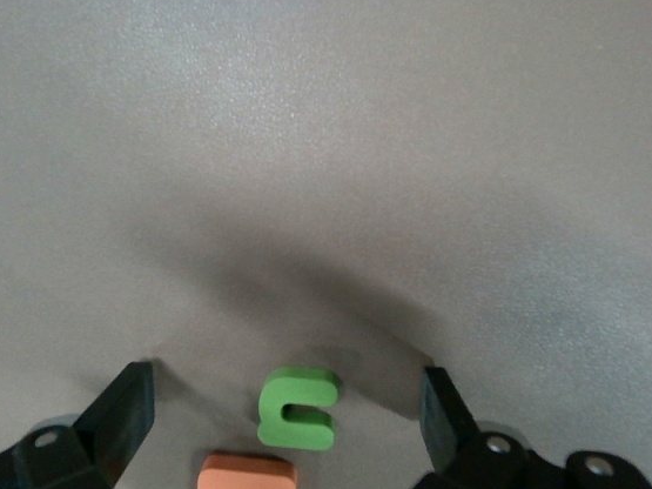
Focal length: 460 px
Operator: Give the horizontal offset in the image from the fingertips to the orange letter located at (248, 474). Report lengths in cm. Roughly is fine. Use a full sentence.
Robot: Measured left/right from the fingertips, the orange letter located at (248, 474) sits 1 cm to the left.
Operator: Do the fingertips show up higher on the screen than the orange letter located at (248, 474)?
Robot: Yes.
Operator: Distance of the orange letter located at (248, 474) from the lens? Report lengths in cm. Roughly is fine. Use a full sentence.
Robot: Looking through the camera, the orange letter located at (248, 474) is about 14 cm away.
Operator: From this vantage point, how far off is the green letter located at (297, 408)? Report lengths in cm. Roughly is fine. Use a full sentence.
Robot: The photo places the green letter located at (297, 408) at a depth of 15 cm.
